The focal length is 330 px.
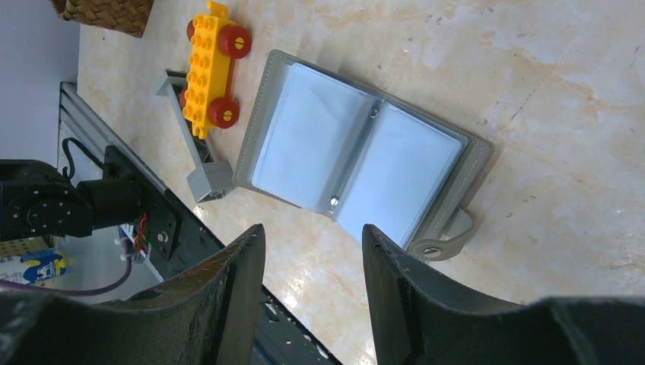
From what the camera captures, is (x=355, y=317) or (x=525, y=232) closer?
(x=525, y=232)

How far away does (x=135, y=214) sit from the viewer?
1.395 feet

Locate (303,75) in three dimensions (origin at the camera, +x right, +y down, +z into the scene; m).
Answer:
(-0.012, -0.072, 0.217)

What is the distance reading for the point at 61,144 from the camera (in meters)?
0.609

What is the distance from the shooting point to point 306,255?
0.289 m

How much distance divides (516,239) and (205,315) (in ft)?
0.596

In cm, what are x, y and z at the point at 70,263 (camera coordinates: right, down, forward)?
(-51.8, 16.2, 66.7)

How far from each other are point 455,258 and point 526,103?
3.95 inches

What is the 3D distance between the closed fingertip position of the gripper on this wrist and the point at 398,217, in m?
0.084

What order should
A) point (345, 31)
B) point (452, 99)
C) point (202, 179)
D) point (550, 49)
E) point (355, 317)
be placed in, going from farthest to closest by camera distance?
point (202, 179)
point (355, 317)
point (345, 31)
point (452, 99)
point (550, 49)

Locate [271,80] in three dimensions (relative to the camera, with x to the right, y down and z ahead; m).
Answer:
(-0.034, -0.071, 0.223)

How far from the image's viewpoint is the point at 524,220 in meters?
0.184

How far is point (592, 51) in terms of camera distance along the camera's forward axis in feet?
0.516

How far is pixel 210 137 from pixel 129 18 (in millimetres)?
168

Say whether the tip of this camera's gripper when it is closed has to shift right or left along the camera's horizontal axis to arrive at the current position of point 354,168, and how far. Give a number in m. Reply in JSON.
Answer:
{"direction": "right", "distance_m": 0.026}

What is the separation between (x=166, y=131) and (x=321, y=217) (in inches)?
9.53

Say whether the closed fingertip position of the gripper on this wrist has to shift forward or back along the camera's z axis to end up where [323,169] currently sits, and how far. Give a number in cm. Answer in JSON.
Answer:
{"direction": "forward", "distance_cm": 8.6}

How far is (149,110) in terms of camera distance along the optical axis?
1.356 feet

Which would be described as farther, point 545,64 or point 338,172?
point 338,172

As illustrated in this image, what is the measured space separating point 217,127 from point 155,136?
13.1cm

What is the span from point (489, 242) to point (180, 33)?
0.358m

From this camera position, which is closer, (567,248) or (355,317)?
(567,248)

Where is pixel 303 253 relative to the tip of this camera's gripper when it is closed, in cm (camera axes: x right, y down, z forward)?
(-1.3, 4.0, 14.1)

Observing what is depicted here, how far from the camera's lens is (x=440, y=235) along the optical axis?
210 mm

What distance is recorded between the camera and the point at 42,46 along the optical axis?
0.531 meters

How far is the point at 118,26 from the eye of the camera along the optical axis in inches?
14.52

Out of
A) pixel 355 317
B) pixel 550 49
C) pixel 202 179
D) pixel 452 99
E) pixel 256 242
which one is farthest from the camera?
pixel 202 179
